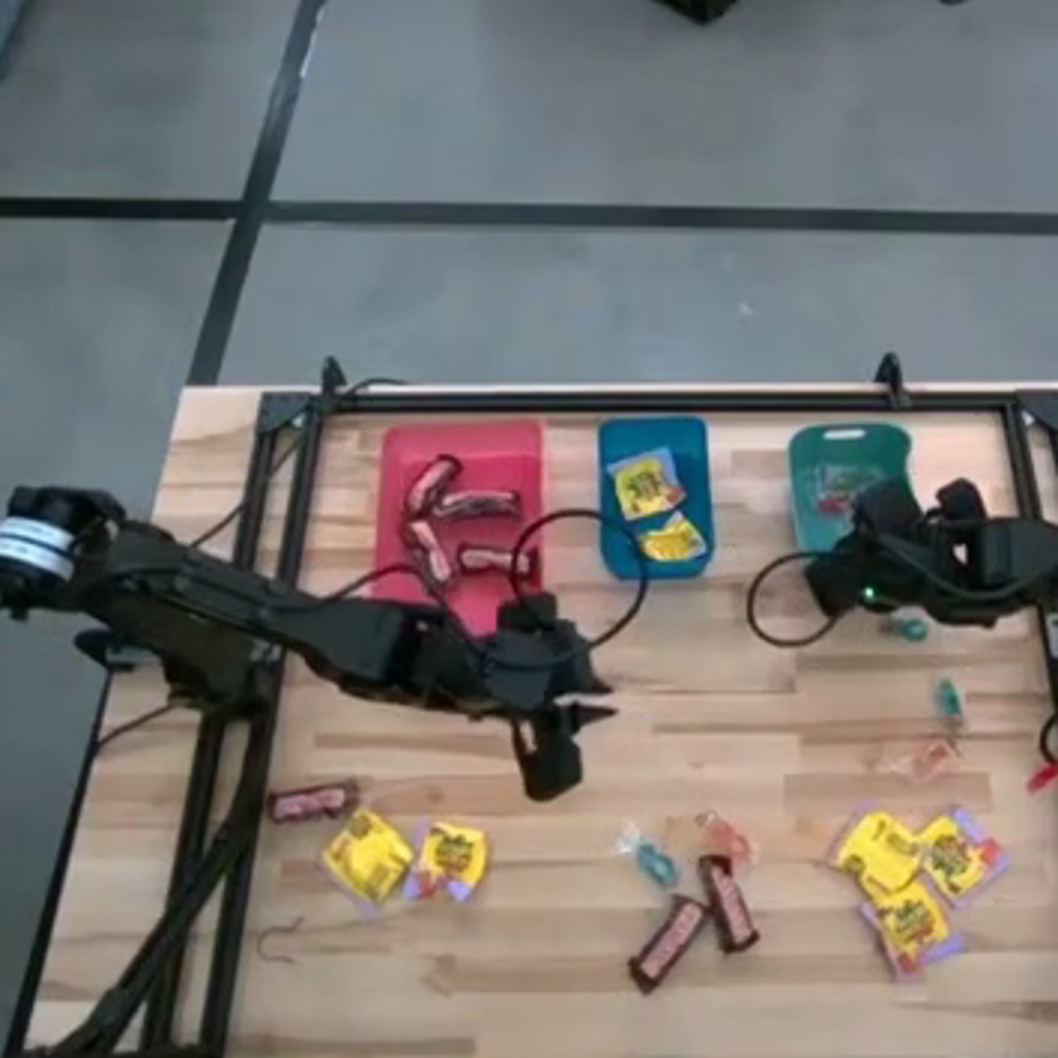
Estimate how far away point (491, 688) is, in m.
0.721
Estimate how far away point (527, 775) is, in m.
0.831
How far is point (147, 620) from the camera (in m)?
0.803
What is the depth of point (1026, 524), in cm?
76.8
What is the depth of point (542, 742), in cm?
82.6
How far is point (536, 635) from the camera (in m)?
0.826
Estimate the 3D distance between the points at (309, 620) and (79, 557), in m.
0.172
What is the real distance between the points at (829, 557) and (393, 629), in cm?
41.7
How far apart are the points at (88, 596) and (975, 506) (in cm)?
76.4
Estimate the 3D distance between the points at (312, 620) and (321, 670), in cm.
4.3
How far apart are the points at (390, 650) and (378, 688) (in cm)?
3.1
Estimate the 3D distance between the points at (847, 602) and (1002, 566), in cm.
19.3
